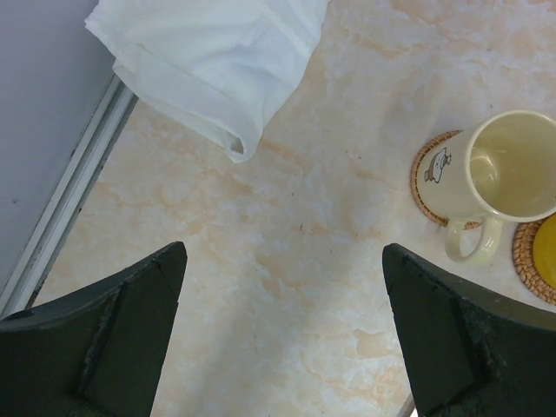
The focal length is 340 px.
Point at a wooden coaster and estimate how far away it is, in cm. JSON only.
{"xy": [524, 236], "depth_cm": 33.1}
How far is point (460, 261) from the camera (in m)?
0.28
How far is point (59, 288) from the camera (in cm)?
34.6
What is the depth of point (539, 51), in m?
0.34
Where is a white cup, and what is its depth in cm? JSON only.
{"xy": [489, 175], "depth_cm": 33.4}
